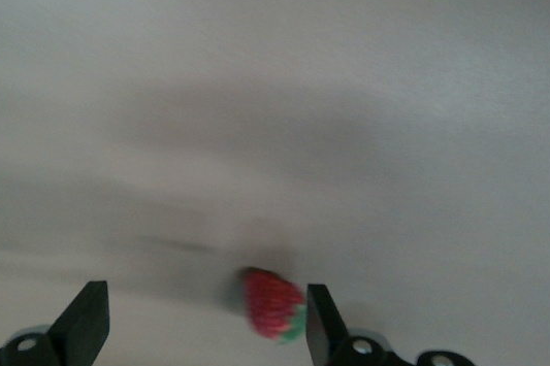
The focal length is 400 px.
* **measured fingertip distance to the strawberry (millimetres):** 55
